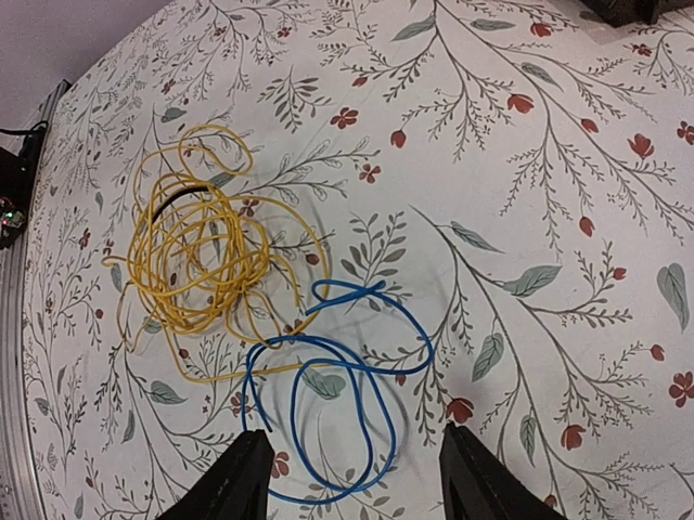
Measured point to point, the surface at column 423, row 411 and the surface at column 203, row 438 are 12.2 centimetres apart.
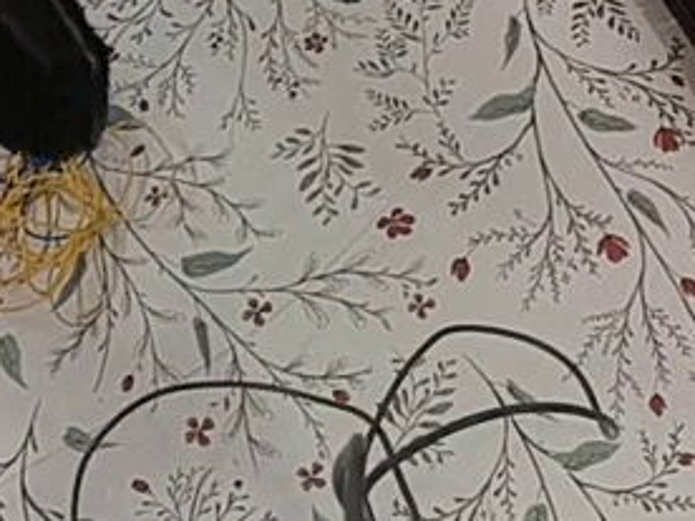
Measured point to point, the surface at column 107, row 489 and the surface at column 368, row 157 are 20.7 centimetres apart.
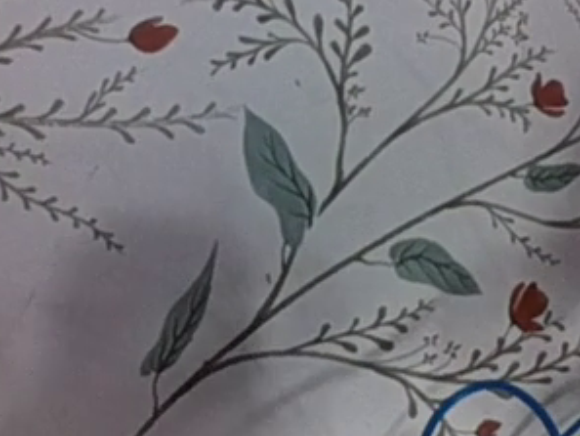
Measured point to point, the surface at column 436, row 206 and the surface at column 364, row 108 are 2.7 centimetres apart.
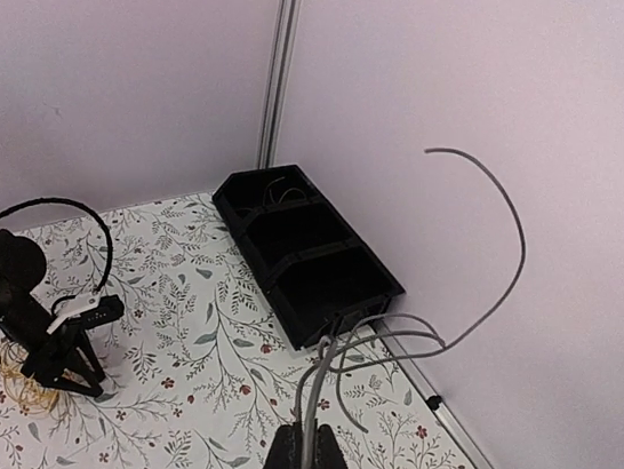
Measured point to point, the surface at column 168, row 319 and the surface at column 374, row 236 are 34.8 centimetres apart.
